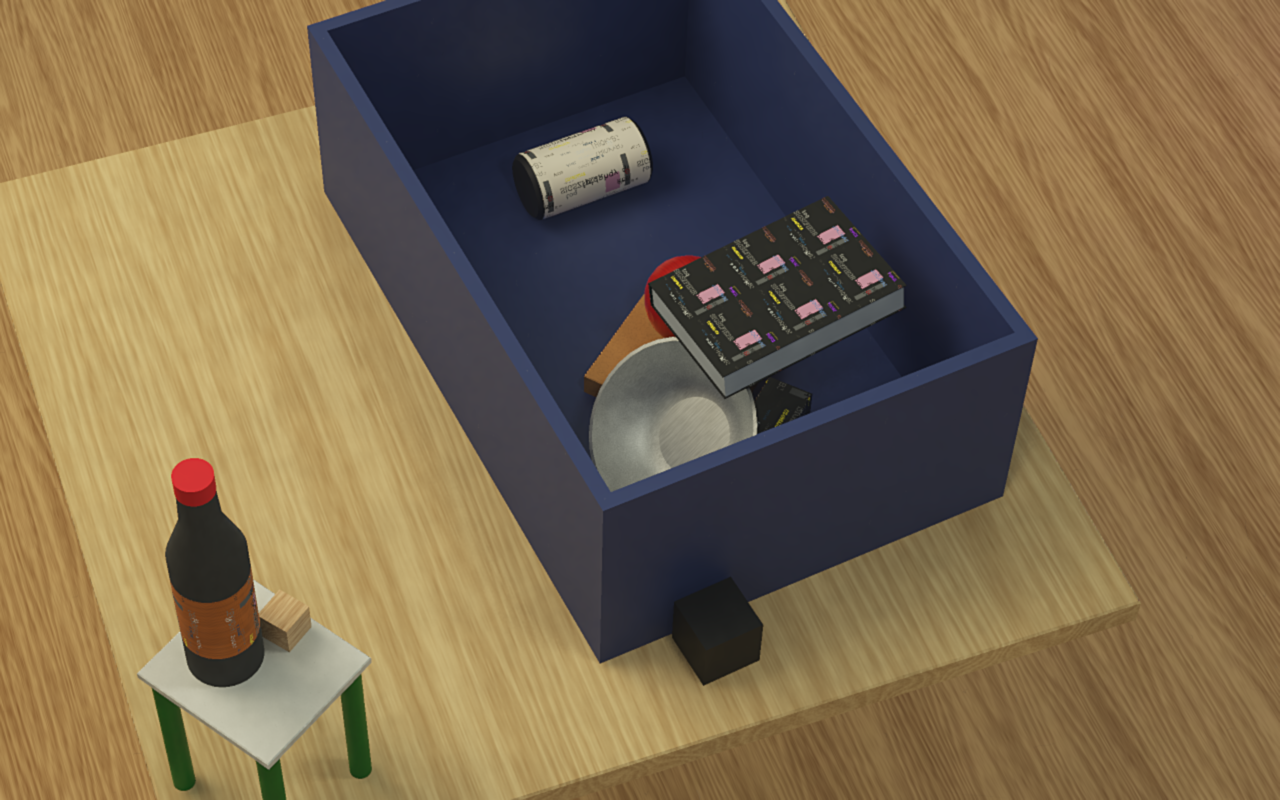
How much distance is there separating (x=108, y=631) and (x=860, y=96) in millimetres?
1601

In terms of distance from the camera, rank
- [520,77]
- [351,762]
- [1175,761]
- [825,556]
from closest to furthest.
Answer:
[351,762], [825,556], [520,77], [1175,761]

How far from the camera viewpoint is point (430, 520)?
2326 mm

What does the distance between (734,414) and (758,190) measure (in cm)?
35.5

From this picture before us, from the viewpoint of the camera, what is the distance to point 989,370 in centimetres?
218.5

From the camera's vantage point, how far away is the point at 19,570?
9.940ft

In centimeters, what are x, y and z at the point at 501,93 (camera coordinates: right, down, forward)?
(-13.4, -29.6, 255.9)

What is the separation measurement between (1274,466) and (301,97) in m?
1.341

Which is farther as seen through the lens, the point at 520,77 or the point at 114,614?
the point at 520,77

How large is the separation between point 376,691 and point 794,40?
69.6cm

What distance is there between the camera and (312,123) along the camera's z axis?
8.598 ft

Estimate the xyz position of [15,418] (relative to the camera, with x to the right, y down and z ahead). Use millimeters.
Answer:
(-745, 22, 3165)

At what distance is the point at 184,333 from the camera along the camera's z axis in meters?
2.451

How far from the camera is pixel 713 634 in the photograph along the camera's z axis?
86.37 inches

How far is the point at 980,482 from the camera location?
2.318 meters

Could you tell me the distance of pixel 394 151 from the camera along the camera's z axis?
7.539 feet

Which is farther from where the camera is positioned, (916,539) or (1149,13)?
(1149,13)
